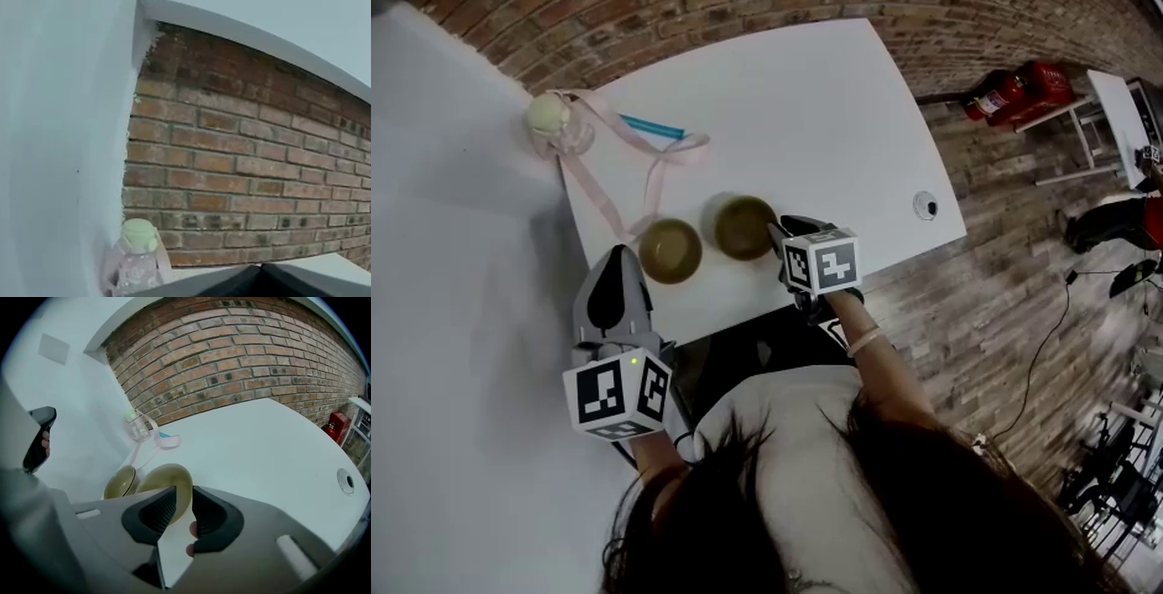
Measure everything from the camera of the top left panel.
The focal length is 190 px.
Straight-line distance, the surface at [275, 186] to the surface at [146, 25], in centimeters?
59.3 cm
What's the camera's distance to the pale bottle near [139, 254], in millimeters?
356 mm
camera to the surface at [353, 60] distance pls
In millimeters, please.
406 mm
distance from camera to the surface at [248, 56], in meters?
0.545 m
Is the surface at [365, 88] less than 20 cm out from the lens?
Nope
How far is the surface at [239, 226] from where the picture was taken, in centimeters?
52.6 cm
